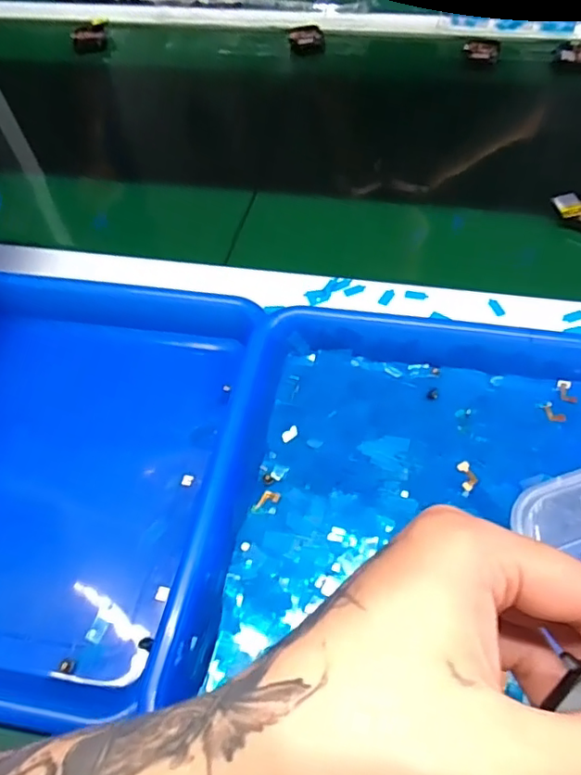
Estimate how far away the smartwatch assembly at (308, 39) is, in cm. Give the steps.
Endpoints: (287, 40), (325, 40)
Real size ≈ 4.3 cm
Apparent size = 325 − 287 = 38 px
Focal length ≈ 550 px
Depth = focal length × real size ÷ apparent size = 550 × 4.3 ÷ 38 = 62.2 cm
